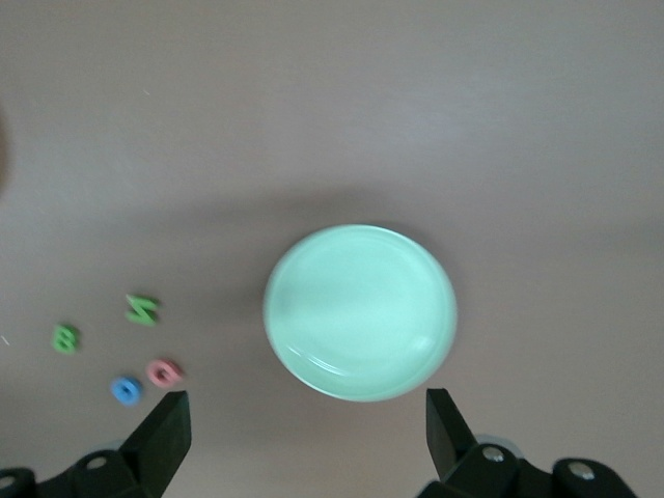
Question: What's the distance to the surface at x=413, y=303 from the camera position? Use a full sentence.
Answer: The camera is separated from the surface at x=413, y=303 by 44.2cm.

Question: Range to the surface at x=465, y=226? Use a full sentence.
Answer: From where the picture was taken, the surface at x=465, y=226 is about 42.3cm away.

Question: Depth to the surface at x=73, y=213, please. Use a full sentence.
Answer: The surface at x=73, y=213 is at a depth of 44.9cm.

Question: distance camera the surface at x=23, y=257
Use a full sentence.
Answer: The depth of the surface at x=23, y=257 is 46.4cm.

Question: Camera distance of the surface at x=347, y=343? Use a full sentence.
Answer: From the lens, the surface at x=347, y=343 is about 45.8cm away.

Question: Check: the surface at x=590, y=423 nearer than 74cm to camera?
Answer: yes

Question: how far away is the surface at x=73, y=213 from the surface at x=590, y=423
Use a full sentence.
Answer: A string stretched from the surface at x=590, y=423 to the surface at x=73, y=213 would measure 64.0cm.

